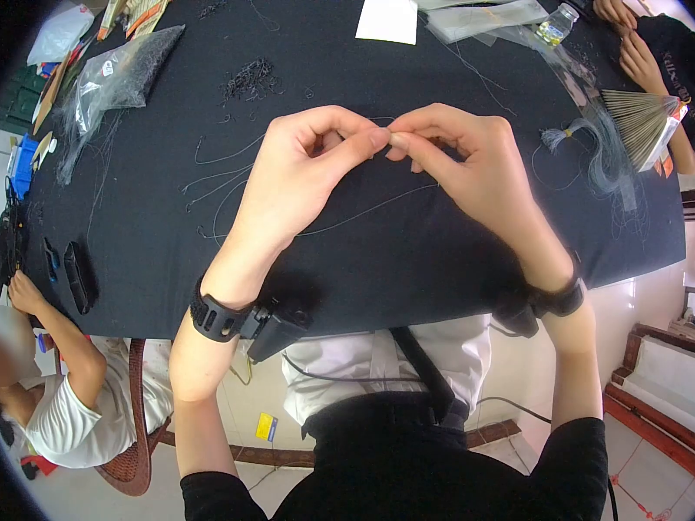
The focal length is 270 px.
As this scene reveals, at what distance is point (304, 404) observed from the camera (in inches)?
16.18

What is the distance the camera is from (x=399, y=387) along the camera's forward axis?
0.394 meters

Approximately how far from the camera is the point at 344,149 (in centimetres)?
14.6

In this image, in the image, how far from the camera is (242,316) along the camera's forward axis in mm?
189

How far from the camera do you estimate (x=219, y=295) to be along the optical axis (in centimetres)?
16.4

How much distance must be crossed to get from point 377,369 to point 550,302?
1.019ft

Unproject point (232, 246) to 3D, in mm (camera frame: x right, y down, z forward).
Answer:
(-69, -9, 151)

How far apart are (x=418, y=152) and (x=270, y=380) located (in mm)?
1093

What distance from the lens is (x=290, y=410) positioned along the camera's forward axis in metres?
0.427

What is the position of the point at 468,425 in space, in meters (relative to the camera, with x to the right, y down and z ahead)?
(0.511, 0.719, 0.909)

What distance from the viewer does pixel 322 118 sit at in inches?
5.92

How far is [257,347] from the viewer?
0.209m

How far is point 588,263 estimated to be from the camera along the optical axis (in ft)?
0.752

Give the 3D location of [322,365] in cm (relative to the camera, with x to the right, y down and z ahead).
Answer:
(-4.4, 17.5, 42.2)
